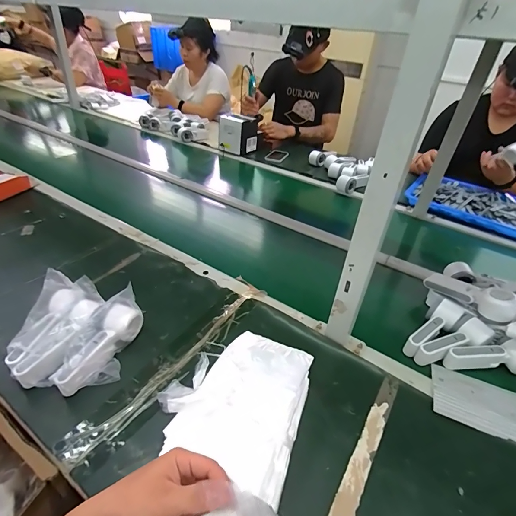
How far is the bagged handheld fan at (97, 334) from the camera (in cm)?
54.0
